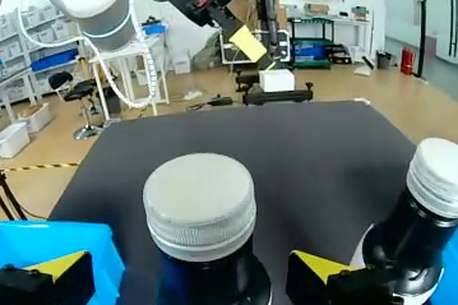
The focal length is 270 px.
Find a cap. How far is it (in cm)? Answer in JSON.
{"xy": [198, 195], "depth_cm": 8.7}
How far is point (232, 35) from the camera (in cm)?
28.0
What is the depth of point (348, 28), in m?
3.686
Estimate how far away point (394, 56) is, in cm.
354.3
